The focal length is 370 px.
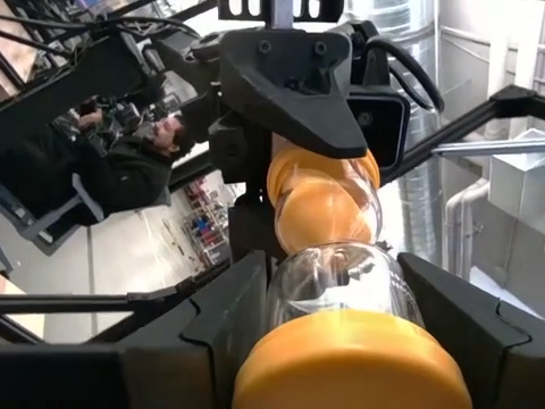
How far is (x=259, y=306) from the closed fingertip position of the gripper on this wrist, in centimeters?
2.7

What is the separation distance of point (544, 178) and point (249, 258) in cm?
228.7

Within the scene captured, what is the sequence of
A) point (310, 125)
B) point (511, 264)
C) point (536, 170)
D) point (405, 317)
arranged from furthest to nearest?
point (511, 264) → point (536, 170) → point (310, 125) → point (405, 317)

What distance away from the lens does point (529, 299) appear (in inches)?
134.49

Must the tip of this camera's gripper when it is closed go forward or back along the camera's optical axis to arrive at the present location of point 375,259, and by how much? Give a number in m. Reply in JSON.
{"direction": "back", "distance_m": 0.018}

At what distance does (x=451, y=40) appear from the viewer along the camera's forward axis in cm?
260.3

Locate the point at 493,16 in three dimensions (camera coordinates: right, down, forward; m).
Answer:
(1.339, -1.141, 2.148)

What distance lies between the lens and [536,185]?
193.8cm

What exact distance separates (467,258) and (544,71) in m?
1.864

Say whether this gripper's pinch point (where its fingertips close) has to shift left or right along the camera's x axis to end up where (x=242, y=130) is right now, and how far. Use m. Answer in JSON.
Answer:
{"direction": "left", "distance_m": 0.031}

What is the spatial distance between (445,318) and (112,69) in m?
0.512

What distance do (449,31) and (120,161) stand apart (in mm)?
2413

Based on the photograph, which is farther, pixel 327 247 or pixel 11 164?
pixel 11 164

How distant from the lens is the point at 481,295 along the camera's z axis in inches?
2.86

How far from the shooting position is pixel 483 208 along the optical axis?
9.823 ft

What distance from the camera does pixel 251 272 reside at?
0.088 metres

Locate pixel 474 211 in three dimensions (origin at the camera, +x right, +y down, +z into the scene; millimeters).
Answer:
(1672, 61, 2950)

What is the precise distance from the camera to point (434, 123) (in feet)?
9.543

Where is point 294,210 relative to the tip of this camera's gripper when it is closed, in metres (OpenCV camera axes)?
(-0.009, -0.018, 0.005)

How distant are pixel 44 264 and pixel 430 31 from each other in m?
3.096

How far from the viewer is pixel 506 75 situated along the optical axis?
7.286 ft

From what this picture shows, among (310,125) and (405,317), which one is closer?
(405,317)

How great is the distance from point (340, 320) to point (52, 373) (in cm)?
4.2

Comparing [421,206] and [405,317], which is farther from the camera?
[421,206]

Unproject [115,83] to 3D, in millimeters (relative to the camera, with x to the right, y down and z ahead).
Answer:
(-204, -157, 490)

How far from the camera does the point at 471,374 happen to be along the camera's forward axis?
2.49 inches

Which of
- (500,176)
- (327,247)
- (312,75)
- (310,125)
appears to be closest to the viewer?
(327,247)
